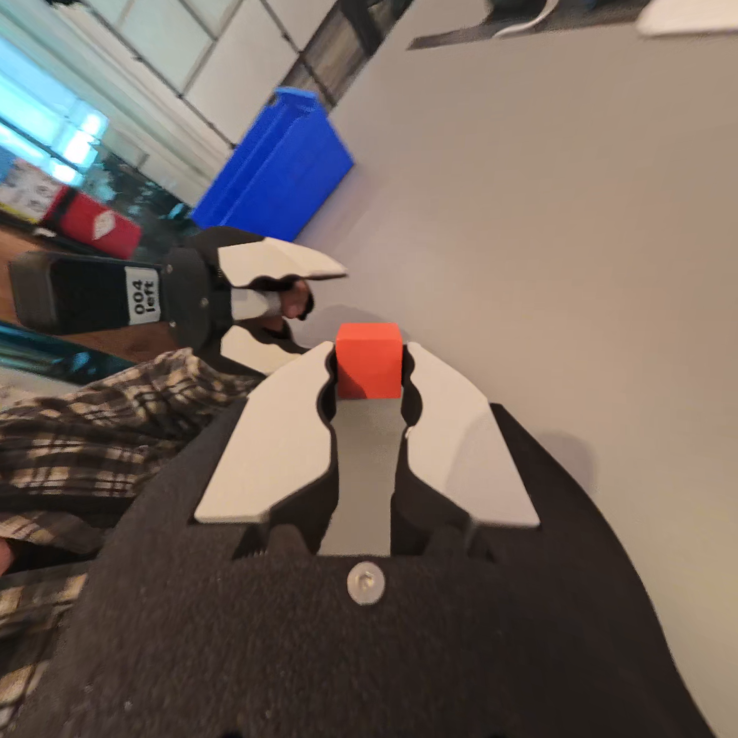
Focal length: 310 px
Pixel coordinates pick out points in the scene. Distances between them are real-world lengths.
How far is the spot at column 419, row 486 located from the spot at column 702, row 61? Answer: 37.6cm
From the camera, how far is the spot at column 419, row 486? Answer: Somewhere near 6.9cm.
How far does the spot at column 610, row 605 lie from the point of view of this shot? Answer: Somewhere near 5.1cm.
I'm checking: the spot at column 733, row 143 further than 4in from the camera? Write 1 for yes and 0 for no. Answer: 1
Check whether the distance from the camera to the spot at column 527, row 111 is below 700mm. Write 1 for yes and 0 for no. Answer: 1
